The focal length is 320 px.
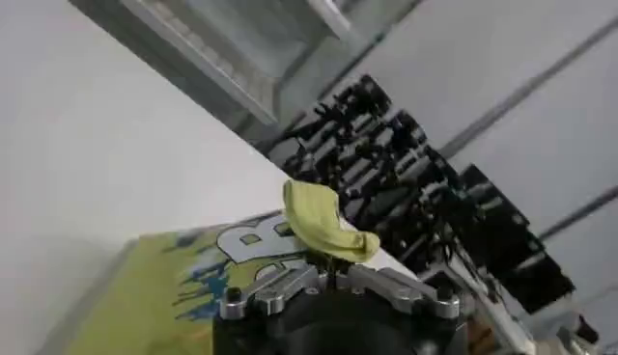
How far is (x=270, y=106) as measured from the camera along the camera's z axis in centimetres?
111.1

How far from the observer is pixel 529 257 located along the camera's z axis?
5.487ft

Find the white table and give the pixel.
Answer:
[88,164]

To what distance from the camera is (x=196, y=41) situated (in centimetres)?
98.3

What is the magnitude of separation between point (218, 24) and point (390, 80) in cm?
89.4

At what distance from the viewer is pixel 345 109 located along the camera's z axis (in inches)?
50.84

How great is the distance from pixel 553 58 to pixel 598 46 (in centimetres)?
23.3

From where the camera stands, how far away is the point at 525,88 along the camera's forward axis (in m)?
1.793

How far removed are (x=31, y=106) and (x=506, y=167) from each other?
2383 millimetres

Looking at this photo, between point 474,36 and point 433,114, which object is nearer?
point 474,36

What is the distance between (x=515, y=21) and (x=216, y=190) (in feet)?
5.934

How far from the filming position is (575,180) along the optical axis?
88.05 inches

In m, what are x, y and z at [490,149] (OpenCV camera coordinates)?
(1.138, -0.206, 2.002)

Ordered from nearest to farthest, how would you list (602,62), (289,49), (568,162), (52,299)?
(52,299)
(289,49)
(602,62)
(568,162)

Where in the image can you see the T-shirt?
(154, 300)

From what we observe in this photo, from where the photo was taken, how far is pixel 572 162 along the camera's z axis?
7.004ft

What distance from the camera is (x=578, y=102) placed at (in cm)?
188.2

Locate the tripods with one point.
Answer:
(406, 173)

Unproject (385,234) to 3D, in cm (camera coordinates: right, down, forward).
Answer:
(36.0, 25.3, 151.5)
